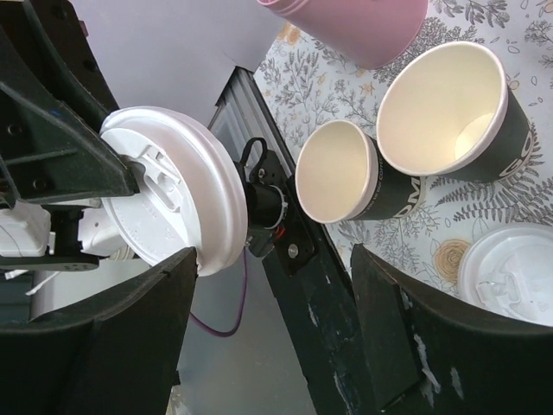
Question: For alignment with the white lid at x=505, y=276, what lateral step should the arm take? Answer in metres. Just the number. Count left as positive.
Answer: -0.177

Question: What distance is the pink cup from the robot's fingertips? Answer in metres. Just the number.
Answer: 0.301

